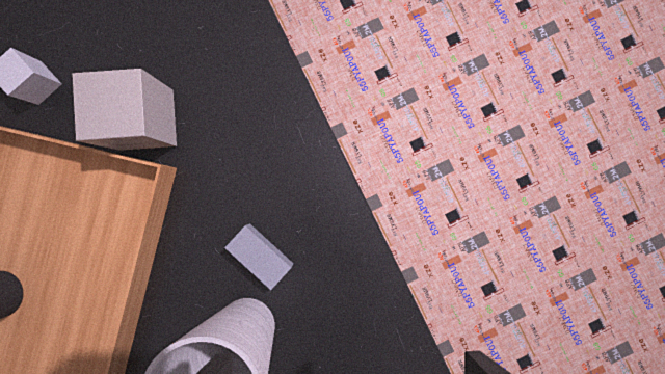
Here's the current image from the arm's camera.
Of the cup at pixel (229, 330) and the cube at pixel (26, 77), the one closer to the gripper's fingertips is the cup.
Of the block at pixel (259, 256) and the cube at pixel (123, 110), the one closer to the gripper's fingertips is the block.
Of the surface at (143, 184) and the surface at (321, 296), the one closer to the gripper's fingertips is the surface at (321, 296).
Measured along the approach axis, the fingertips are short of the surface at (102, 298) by 6 in.
